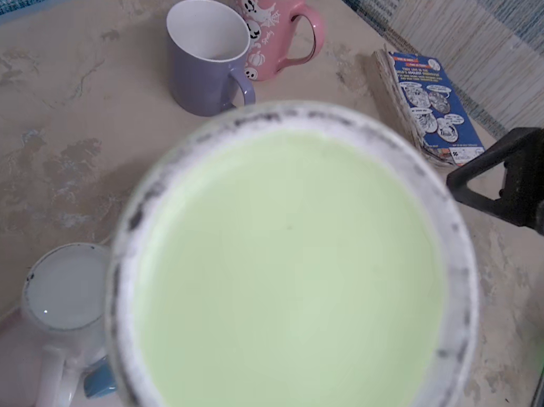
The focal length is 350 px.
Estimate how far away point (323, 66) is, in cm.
47.7
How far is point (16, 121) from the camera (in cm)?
33.8
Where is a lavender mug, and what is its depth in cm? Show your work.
Pixel: (206, 30)
Edge pixels: (169, 60), (247, 53)
Apparent size = sqrt((247 - 169)^2 + (60 - 53)^2) = 78 px
Actual size ≈ 8.3 cm
Distance = focal length * actual size / apparent size = 350 * 8.3 / 78 = 37.2 cm
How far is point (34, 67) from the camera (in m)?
0.362
